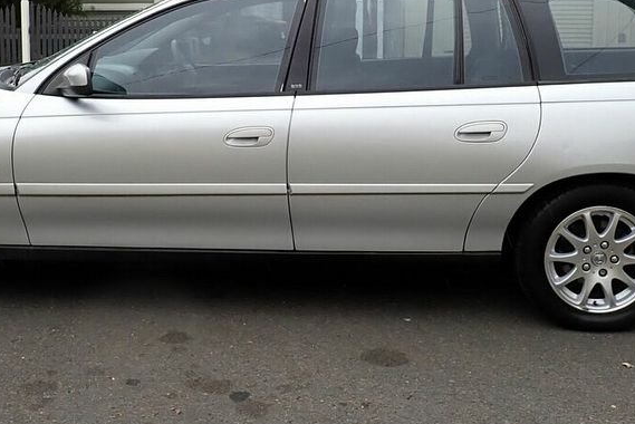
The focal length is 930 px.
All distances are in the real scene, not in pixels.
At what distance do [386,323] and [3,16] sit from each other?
604 inches

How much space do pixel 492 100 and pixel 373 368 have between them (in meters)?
1.30

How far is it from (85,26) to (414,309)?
14.7 metres

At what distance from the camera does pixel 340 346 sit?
13.8 ft

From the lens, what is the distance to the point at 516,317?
15.0 ft

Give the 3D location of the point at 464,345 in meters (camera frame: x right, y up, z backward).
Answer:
(0.65, -0.59, -4.23)

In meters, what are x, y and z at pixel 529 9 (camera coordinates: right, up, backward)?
(1.00, 0.95, -4.32)

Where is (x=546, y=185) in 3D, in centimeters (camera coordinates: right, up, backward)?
(102, 12, -418)

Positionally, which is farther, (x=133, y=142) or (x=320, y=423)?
(x=133, y=142)

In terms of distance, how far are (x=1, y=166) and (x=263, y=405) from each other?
1.73 m

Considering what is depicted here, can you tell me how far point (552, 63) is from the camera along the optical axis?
14.0 ft

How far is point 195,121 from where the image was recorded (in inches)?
167

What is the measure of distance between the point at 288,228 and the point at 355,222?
0.31 m

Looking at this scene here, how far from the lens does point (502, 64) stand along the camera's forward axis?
428 cm

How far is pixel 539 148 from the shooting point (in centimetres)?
414

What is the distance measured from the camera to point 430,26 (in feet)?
14.2

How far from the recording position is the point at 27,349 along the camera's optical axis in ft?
13.6

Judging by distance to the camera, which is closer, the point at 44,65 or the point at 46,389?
the point at 46,389

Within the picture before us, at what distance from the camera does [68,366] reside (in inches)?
157

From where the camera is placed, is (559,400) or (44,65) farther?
(44,65)

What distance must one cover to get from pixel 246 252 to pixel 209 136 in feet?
1.91
